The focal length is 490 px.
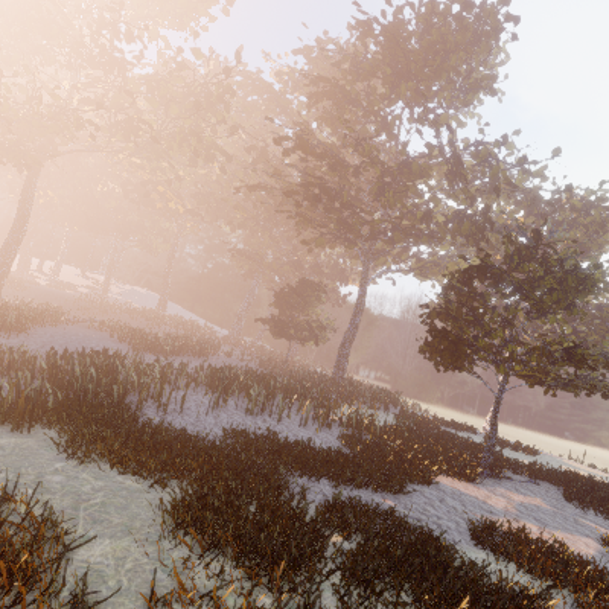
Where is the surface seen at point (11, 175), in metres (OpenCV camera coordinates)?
(-32.60, -14.37, 52.56)

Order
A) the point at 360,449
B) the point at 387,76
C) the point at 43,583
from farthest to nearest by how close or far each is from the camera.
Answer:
1. the point at 387,76
2. the point at 360,449
3. the point at 43,583

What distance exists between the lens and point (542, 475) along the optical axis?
66.0 feet

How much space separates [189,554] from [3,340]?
2120 centimetres

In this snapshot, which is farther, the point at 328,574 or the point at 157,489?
the point at 157,489

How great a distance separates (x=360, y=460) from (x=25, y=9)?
103 ft

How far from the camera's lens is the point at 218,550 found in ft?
24.2

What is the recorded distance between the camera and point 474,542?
34.5 ft

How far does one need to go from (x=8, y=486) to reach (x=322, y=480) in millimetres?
7058

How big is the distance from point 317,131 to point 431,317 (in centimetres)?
4137

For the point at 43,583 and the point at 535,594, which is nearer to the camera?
the point at 43,583

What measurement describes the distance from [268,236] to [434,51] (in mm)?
27621

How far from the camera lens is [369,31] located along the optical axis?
30292 millimetres

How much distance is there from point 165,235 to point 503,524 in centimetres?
5588

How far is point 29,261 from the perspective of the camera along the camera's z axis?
2458 inches

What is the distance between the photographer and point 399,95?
29.8 m

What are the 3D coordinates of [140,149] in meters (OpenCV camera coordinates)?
(-13.87, -13.11, 40.24)

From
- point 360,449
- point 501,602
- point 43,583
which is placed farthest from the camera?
point 360,449

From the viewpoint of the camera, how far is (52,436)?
11.2 meters

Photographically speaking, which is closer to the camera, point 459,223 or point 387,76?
point 459,223

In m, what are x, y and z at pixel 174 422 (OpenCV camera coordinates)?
(-3.93, 3.50, 14.60)

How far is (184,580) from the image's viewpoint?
6.40m

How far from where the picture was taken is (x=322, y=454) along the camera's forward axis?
13.7 meters
